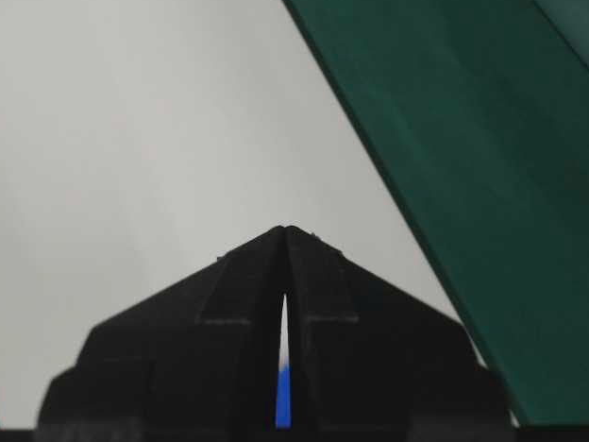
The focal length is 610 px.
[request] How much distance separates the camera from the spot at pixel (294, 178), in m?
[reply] 0.354
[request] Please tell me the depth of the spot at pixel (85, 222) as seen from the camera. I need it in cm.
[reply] 33.8
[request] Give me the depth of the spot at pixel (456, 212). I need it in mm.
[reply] 370
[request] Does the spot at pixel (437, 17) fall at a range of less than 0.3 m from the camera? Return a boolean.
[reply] False
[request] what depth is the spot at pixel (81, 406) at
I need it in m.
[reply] 0.066
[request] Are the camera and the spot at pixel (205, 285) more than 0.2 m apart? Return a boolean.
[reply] False
